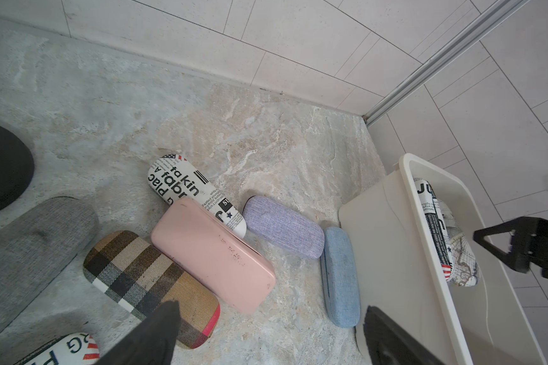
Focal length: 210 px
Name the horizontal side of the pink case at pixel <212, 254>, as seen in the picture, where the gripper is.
right
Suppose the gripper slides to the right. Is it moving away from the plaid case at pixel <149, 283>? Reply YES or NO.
YES
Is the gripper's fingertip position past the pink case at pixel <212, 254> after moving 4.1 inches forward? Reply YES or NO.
NO
